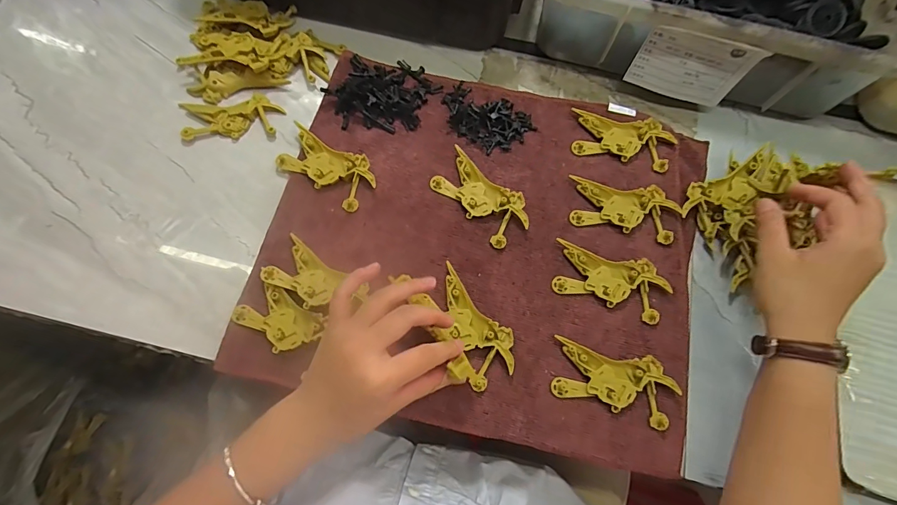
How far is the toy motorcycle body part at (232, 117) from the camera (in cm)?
42.0
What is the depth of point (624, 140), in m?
0.414
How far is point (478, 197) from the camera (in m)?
0.387
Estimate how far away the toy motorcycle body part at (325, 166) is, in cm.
39.9
